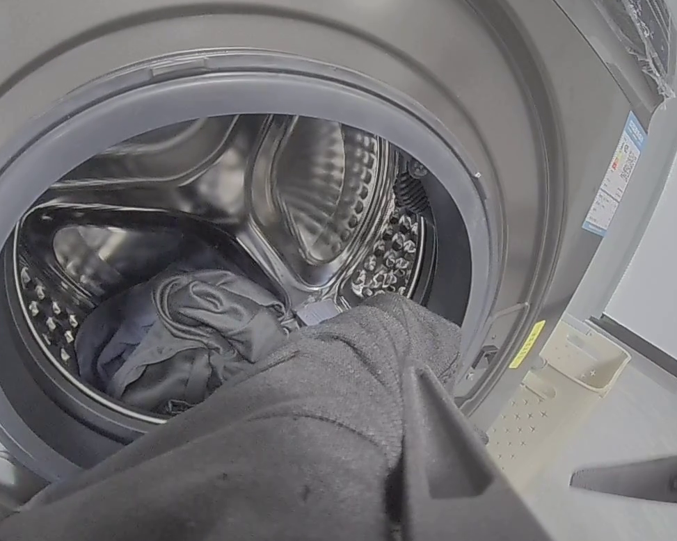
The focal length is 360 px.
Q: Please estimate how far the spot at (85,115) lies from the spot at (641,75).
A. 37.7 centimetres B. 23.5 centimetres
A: A
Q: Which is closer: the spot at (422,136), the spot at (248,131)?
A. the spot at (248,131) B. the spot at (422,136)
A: B
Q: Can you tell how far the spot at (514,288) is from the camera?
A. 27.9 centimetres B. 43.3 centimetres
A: A
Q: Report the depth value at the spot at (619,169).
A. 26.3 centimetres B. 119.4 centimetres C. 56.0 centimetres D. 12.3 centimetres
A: A
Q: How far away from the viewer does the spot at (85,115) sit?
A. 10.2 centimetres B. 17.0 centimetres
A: A
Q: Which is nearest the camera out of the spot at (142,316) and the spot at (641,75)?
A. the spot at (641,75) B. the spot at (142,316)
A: A
